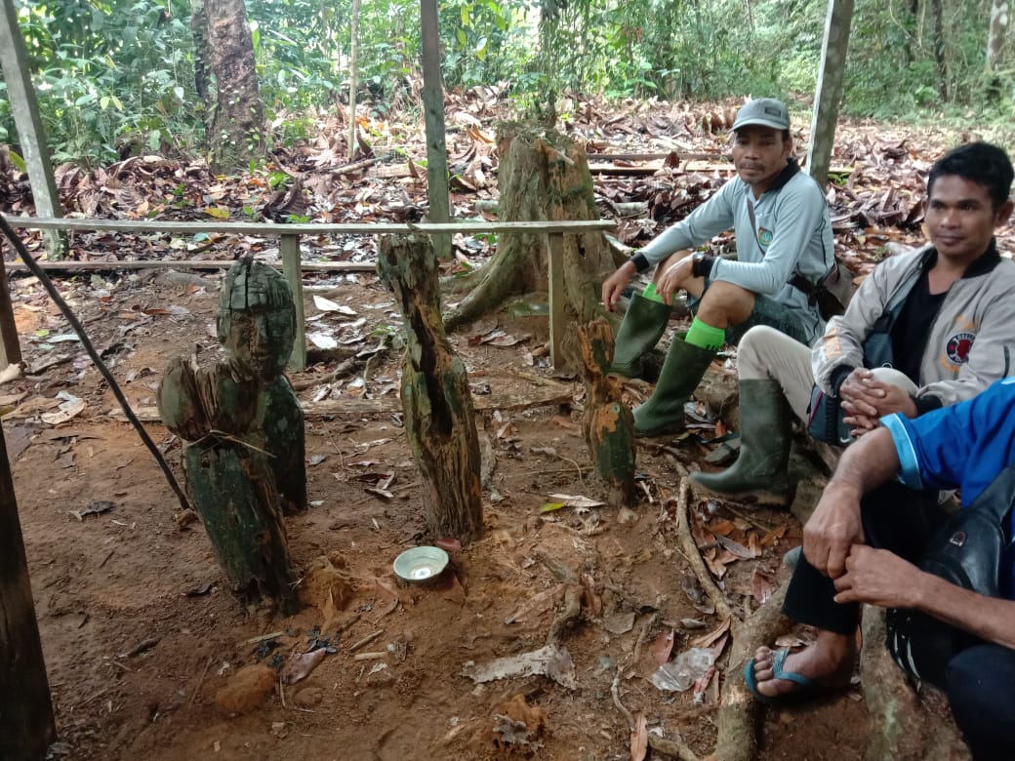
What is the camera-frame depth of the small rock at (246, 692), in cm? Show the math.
Edge pixels: (269, 666), (224, 712)
Physical span across the line of sight ~ 20.2 cm
Apparent span = sqrt((269 - 224)**2 + (712 - 666)**2) = 64 px
Focal length ~ 740 px
Distance from the camera = focal length * physical span / apparent span = 740 * 20.2 / 64 = 233.6 cm
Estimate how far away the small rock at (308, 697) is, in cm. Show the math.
Edge pixels: (290, 697), (322, 697)
Physical span across the line of sight ~ 9.9 cm
Apparent span = 322 - 290 = 32 px
Distance from the camera = focal length * physical span / apparent span = 740 * 9.9 / 32 = 228.9 cm
